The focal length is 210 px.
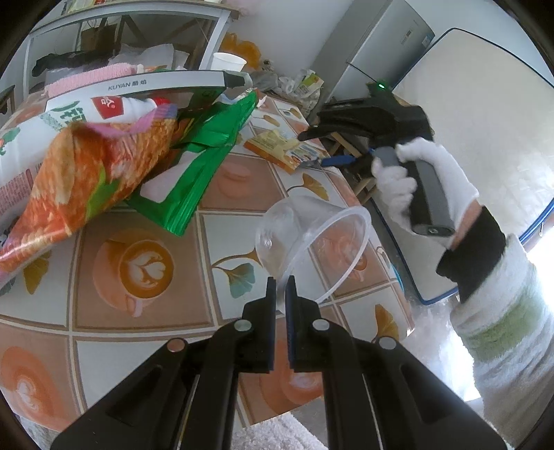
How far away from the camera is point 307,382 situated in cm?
11.7

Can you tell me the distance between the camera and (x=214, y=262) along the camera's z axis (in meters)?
0.148

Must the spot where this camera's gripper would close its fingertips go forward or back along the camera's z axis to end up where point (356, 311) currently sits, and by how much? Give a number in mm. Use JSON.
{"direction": "forward", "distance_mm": 42}

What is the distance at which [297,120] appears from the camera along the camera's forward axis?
0.435 meters

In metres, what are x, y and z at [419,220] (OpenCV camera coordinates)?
(0.128, -0.011, 0.161)

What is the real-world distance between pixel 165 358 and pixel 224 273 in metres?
0.091

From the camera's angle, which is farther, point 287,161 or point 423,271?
point 423,271

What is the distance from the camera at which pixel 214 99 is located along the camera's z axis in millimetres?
162

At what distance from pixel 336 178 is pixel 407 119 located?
163mm

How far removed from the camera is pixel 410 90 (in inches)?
42.97

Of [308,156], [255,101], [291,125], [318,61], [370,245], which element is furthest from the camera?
[318,61]

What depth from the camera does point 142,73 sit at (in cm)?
11.6

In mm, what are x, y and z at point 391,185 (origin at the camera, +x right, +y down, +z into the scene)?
(114, -48, 188)

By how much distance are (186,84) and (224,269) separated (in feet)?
0.511

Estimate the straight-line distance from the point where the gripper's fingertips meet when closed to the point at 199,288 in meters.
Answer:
0.051

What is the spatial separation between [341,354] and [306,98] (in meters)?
1.744

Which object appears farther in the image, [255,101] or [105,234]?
[255,101]

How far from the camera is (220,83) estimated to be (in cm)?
14.6

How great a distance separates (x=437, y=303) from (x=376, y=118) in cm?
149.2

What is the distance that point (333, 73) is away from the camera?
1321mm

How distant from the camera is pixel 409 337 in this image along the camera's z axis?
81.9 cm

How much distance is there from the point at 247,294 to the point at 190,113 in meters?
0.176

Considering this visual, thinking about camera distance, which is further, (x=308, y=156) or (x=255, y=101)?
(x=308, y=156)

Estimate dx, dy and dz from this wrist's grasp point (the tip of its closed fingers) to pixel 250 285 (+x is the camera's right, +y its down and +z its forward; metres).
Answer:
(-0.019, 0.003, 0.018)

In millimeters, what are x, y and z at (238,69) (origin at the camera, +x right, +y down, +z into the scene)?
(-77, -327, 327)

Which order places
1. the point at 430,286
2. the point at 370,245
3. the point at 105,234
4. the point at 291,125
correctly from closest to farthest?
the point at 105,234 → the point at 370,245 → the point at 291,125 → the point at 430,286

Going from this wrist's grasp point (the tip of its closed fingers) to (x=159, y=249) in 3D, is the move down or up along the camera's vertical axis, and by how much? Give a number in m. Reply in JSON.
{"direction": "up", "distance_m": 0.023}
